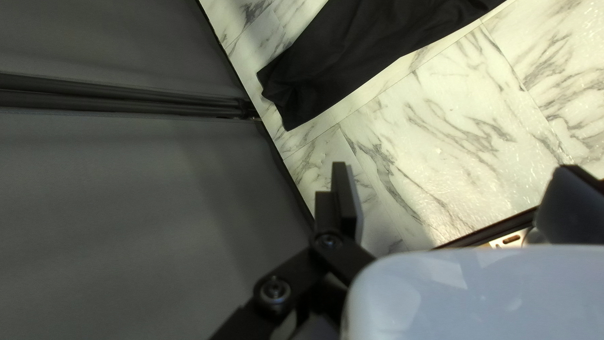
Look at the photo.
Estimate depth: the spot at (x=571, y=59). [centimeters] approx. 51.8 cm
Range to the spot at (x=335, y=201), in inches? approx. 4.6 in
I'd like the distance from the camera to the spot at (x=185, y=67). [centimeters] approx. 70.7 cm
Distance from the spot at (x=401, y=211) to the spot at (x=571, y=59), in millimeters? approx. 360 mm
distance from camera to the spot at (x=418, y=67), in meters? approx. 0.623 m
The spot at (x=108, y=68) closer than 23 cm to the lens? no
